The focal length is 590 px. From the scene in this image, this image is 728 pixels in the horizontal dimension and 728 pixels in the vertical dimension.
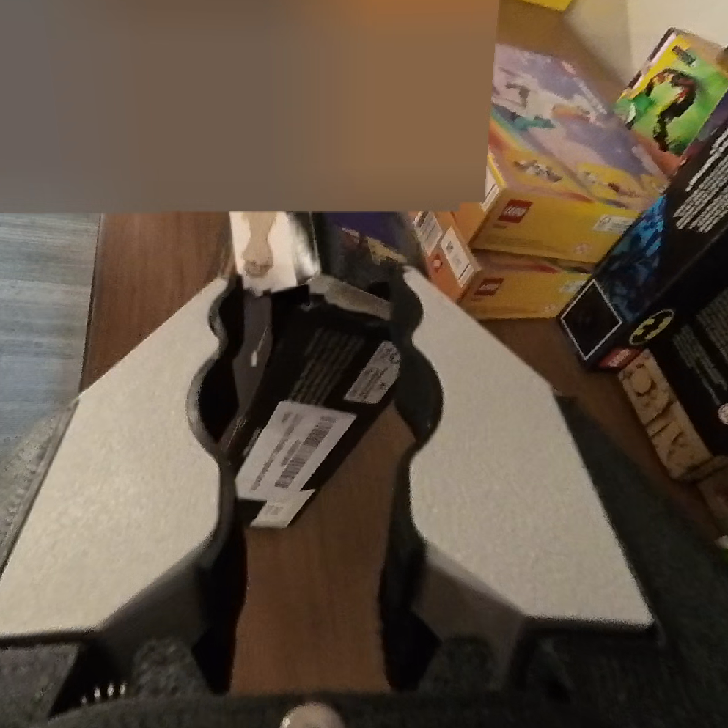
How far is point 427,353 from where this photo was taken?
0.10m

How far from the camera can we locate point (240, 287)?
13.5cm

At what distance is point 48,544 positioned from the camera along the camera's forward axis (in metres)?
0.07

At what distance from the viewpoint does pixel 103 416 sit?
0.293ft

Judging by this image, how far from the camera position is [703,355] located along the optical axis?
1.137 ft

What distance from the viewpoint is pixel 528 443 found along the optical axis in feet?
0.29

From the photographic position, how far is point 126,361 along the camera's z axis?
3.94 inches

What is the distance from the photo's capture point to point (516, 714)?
0.06 metres

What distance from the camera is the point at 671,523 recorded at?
7.8 cm
